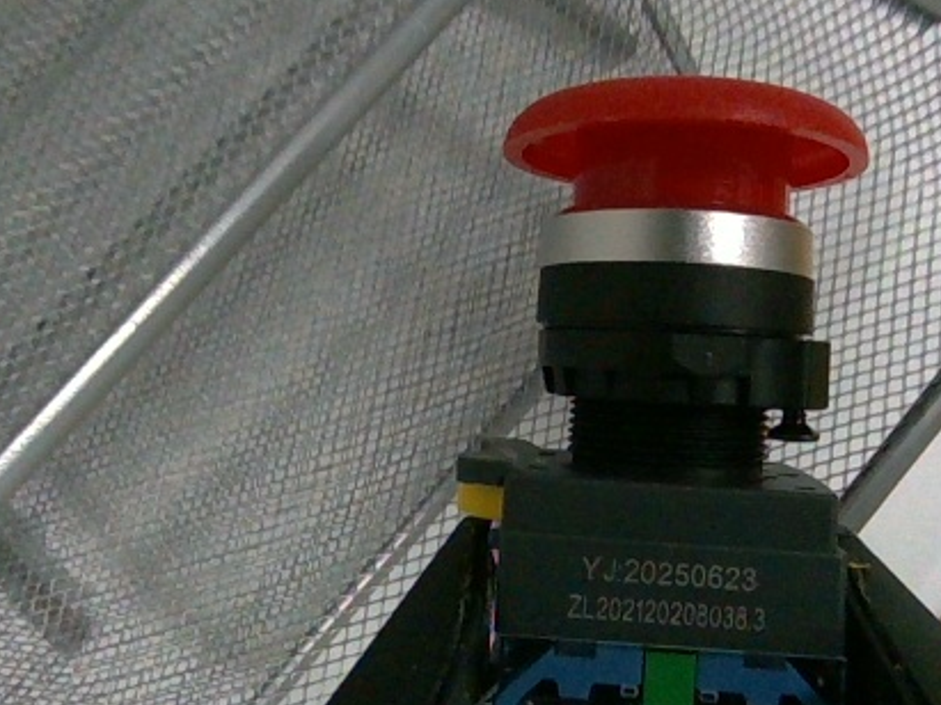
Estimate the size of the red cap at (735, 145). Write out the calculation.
Real span ≈ 3.5 cm
Edges: (507, 138), (866, 150)
Apparent span = √((866 - 507)² + (150 - 138)²) = 359 px
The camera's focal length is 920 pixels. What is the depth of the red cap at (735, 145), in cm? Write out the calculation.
Distance from the camera = focal length · real span / apparent span = 920 · 3.5 / 359 = 9.0 cm
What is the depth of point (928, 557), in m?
0.215
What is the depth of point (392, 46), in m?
0.143
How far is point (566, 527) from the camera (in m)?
0.082
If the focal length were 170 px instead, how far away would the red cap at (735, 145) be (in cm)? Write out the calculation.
Distance from the camera = focal length · real span / apparent span = 170 · 3.5 / 359 = 1.7 cm
